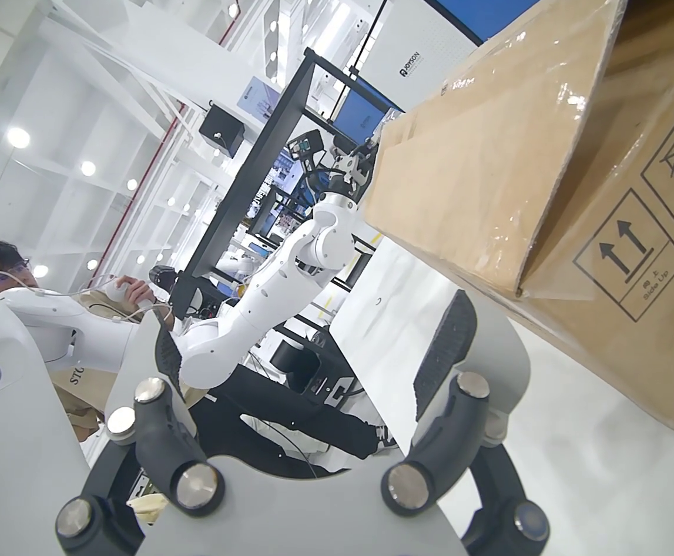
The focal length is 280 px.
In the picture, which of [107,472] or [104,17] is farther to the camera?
[104,17]

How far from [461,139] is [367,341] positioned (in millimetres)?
421

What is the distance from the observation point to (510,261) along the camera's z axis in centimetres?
11.6

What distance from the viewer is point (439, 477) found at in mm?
61

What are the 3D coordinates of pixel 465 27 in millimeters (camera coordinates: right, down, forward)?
(1109, -2141, 2414)

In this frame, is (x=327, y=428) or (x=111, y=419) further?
(x=327, y=428)

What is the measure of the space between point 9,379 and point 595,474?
48.6 cm

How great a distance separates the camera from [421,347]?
402 mm

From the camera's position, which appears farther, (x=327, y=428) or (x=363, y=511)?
(x=327, y=428)

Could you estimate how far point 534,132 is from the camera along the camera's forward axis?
117 millimetres

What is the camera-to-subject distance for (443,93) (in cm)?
21.9

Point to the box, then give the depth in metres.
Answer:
(536, 163), 0.113 metres

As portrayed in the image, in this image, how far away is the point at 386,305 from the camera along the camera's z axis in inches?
21.89

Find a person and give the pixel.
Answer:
(125,291)

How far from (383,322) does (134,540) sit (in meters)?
0.489

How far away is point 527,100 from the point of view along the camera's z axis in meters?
0.124

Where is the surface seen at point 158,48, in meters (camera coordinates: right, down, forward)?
(-2.173, -2.793, 3.211)

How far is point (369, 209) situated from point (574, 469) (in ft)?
0.943

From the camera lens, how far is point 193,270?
0.898 meters
